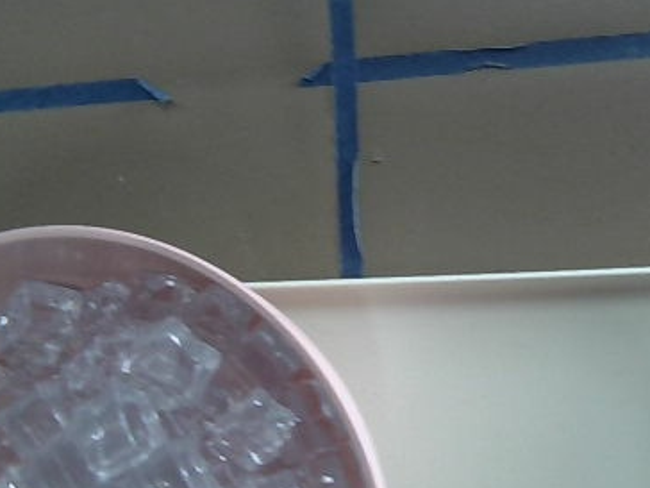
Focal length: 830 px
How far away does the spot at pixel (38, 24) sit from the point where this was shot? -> ~38.1 cm
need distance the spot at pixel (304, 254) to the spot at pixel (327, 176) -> ~3.4 cm
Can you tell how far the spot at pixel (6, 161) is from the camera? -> ~38.2 cm
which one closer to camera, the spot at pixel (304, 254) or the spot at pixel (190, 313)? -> the spot at pixel (190, 313)
